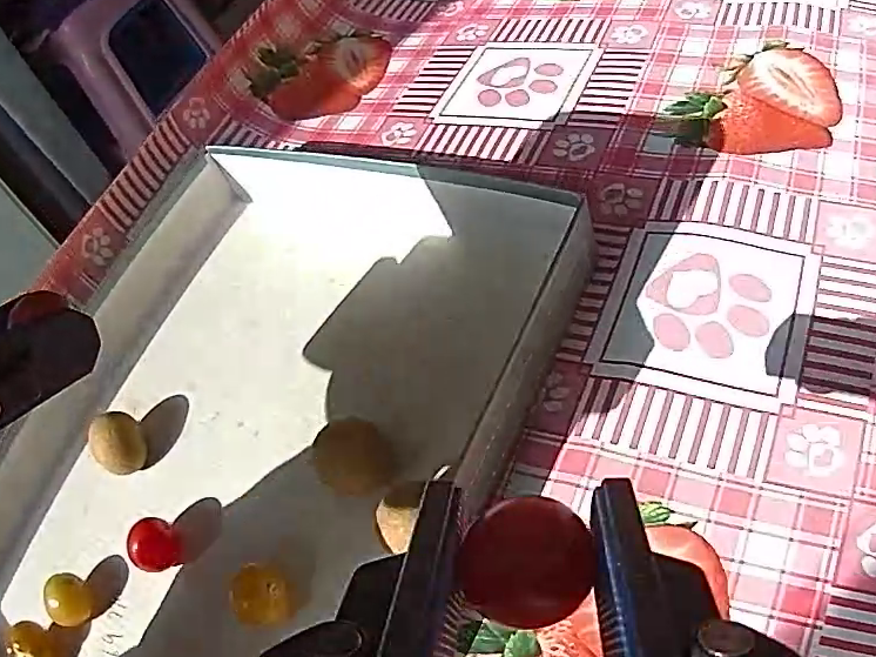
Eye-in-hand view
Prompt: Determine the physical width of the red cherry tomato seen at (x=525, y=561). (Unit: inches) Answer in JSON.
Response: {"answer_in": 0.9}

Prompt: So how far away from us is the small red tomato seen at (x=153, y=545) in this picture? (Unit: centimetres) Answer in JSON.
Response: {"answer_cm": 22.7}

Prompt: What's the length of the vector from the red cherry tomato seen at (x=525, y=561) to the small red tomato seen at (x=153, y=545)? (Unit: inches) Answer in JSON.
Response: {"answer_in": 7.2}

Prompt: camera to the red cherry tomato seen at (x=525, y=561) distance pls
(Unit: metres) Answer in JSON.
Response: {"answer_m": 0.108}

